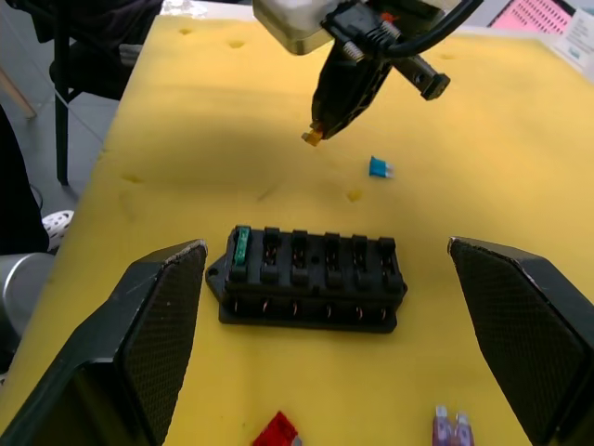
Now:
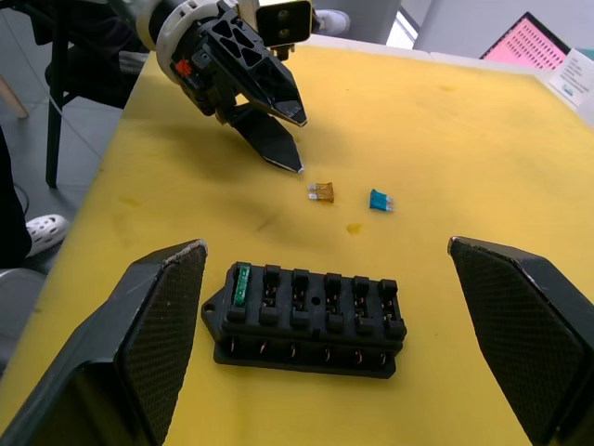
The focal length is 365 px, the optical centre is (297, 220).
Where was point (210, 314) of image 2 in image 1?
[213, 279]
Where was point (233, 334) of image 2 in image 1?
[236, 295]
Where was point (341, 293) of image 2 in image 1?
[339, 251]
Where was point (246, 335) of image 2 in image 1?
[248, 294]
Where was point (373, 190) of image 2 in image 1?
[372, 157]
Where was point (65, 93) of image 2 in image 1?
[70, 89]
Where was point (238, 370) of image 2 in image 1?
[242, 329]
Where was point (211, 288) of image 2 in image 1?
[213, 254]
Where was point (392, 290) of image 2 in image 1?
[390, 247]
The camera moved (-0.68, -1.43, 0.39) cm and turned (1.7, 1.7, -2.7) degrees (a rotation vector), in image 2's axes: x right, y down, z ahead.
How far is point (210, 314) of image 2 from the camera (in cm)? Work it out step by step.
In image 1: (213, 279)
Lens distortion: small
With the camera's turn undone = (213, 279) rotated by (-1.7, -1.7, 2.7) degrees = (198, 286)
Disparity in y = 286 − 314 = -28 px
Pixels from centre = 286 − 220 = 66 px
Depth = (focal length × move down − pixels from centre × move ahead) / disparity = (365 × (-1.43) − 66 × 0.39) / (-28) = (-521.95 − 25.74) / (-28) = -547.69 / (-28) = 19.6 cm
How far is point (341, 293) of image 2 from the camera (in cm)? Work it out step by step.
In image 1: (339, 251)
Lens distortion: small
With the camera's turn undone = (339, 251) rotated by (-1.7, -1.7, 2.7) degrees = (326, 264)
Disparity in y = 264 − 293 = -29 px
Pixels from centre = 264 − 220 = 44 px
Depth = (focal length × move down − pixels from centre × move ahead) / disparity = (365 × (-1.43) − 44 × 0.39) / (-29) = (-521.95 − 17.16) / (-29) = -539.11 / (-29) = 18.6 cm
